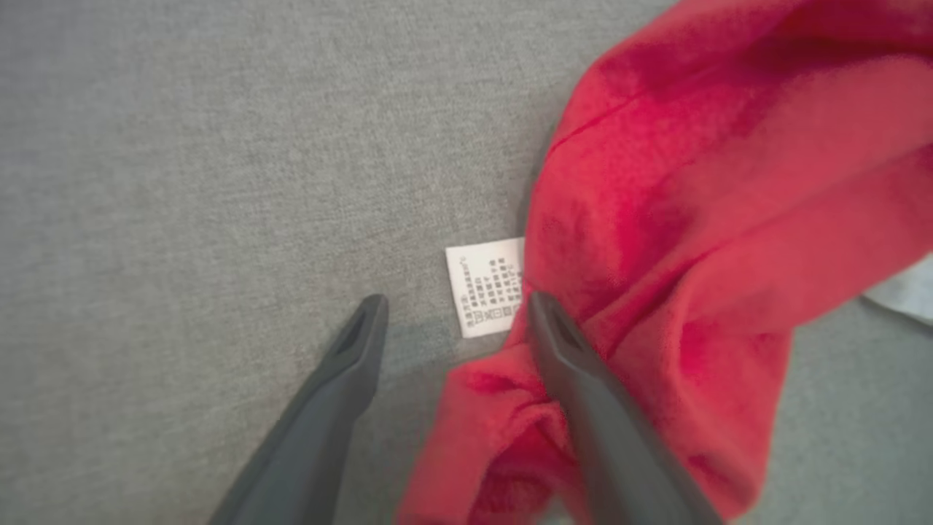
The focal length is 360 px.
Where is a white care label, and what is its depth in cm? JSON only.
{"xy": [486, 285], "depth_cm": 10.2}
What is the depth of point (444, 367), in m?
0.094
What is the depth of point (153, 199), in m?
0.087
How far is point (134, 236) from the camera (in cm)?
8.4
